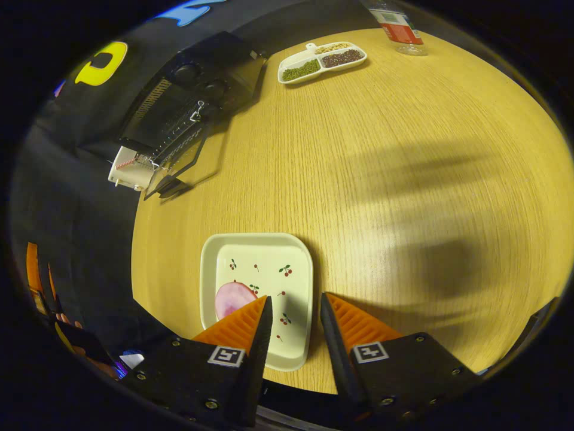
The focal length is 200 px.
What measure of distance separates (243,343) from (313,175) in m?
0.161

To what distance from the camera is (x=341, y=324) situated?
0.090 meters

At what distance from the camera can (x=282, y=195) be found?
0.626ft

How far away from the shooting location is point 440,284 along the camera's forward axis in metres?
0.095

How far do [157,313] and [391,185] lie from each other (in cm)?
54.3

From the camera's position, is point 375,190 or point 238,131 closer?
point 375,190

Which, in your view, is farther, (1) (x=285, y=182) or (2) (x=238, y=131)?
(2) (x=238, y=131)

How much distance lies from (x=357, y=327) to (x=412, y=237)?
3.14 inches

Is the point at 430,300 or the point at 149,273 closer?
the point at 430,300

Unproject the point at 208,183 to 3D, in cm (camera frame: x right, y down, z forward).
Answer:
(-12.4, -5.8, 28.3)

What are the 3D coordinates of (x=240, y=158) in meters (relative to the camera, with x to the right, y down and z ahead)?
(-0.065, -0.090, 0.251)

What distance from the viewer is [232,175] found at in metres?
0.250

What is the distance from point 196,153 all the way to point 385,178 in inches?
9.72

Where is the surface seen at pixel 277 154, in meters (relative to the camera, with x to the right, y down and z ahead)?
(-0.012, -0.080, 0.211)

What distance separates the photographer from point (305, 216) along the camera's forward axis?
170 millimetres

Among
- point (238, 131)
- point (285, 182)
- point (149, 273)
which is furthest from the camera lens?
point (149, 273)

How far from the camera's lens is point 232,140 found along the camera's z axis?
0.913ft

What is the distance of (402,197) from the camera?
4.96 inches

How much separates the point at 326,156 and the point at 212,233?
0.593 feet

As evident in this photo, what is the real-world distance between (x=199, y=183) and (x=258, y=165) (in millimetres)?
140

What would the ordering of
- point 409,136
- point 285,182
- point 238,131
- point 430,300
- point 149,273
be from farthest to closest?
point 149,273, point 238,131, point 285,182, point 409,136, point 430,300

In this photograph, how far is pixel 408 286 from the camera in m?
0.108

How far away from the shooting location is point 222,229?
0.765 feet
